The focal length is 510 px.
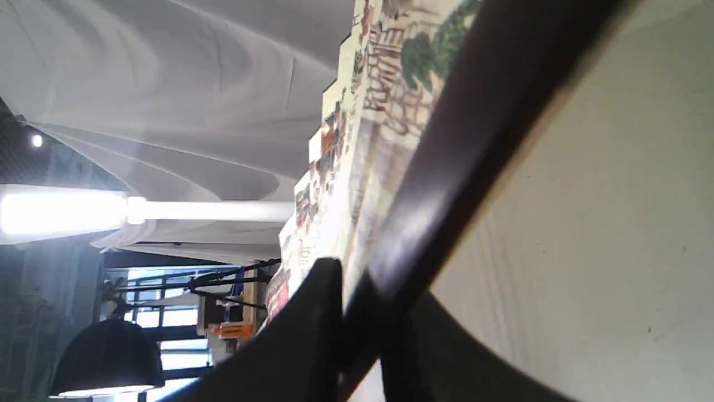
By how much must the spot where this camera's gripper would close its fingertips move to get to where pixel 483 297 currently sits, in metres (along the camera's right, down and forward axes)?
(0.104, 0.077, 0.304)

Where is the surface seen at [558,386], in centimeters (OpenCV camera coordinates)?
(13.1, 14.2, 33.4)

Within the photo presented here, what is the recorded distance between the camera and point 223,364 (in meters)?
0.07

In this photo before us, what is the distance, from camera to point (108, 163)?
218.4 cm

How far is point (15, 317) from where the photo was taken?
177.70 inches

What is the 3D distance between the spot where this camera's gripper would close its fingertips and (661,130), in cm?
20.7

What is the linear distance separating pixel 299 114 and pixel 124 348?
9.082ft

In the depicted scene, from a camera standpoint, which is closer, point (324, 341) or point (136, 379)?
point (324, 341)

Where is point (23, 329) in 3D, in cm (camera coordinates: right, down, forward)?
(-304.7, 143.4, 458.0)

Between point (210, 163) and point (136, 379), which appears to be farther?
point (136, 379)

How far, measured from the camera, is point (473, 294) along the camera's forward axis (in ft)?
1.45

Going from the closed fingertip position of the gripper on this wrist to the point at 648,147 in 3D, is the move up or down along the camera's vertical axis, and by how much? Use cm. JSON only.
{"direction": "up", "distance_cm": 4.2}

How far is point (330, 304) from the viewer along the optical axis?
0.300 ft

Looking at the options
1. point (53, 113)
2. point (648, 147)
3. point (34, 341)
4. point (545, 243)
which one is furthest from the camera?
point (34, 341)

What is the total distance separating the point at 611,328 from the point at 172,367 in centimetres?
467.5

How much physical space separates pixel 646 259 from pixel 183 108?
1816mm

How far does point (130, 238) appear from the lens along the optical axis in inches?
111.55

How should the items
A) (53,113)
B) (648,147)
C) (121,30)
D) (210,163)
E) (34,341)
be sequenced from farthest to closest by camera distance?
(34,341), (210,163), (53,113), (121,30), (648,147)

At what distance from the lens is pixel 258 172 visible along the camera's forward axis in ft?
7.44

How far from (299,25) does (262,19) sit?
10.4 cm

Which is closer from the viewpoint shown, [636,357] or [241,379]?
[241,379]

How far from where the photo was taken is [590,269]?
1.000 ft

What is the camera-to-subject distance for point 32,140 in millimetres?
4523

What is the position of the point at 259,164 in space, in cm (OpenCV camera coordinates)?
(-44.1, -3.0, 220.4)

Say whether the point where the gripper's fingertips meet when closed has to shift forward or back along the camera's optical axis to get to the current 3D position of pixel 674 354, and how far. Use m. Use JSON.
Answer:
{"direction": "forward", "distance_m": 0.129}

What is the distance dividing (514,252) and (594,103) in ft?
0.44

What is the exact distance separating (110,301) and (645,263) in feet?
15.00
